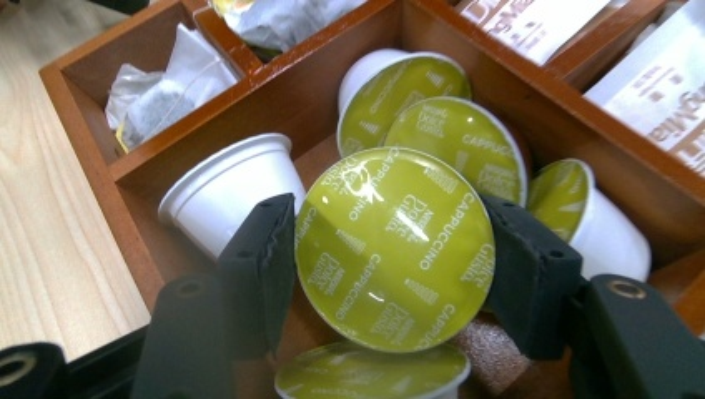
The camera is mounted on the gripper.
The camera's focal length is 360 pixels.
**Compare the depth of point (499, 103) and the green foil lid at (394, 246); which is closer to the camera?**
Closer: the green foil lid at (394, 246)

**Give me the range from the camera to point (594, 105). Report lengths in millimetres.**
Around 104 millimetres.

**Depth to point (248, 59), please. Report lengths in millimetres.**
The depth is 128 millimetres.

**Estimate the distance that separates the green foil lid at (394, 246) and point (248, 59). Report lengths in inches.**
About 3.5 inches.

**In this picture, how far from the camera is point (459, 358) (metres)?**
About 0.082 metres from the camera.

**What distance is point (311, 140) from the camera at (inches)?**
The camera is 6.4 inches from point (311, 140).

